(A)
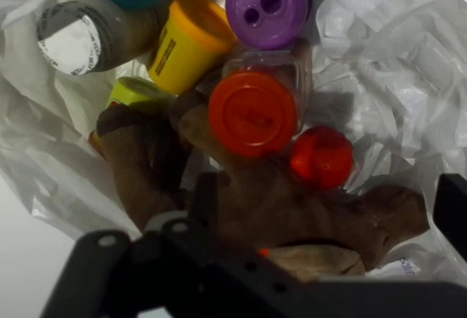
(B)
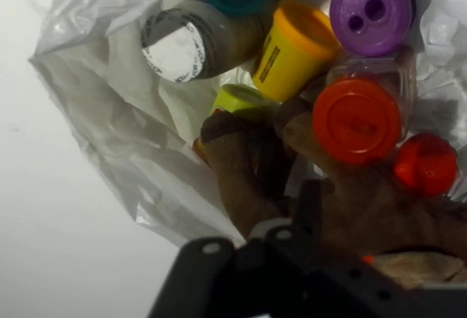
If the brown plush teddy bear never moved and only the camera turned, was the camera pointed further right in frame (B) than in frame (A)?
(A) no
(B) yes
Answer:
(A) no
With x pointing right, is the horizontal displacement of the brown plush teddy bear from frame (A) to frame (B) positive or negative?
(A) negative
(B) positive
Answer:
(B) positive
